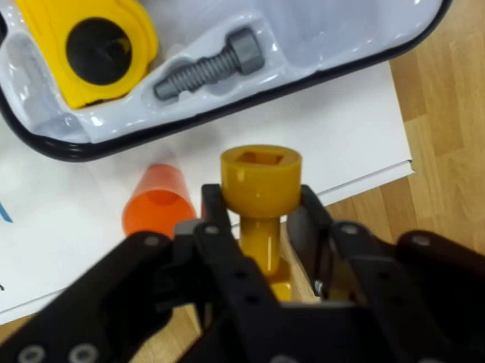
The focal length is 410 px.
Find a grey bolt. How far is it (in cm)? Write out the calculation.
Position in the image: (212, 65)
Opposite edges: (155, 95), (258, 44)
Apparent size = √((258 − 155)² + (95 − 44)²) = 115 px
Real size ≈ 5.4 cm
Distance = focal length × real size / apparent size = 410 × 5.4 / 115 = 19.3 cm
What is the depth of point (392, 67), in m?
0.360
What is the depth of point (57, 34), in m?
0.185
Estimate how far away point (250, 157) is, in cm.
16.6
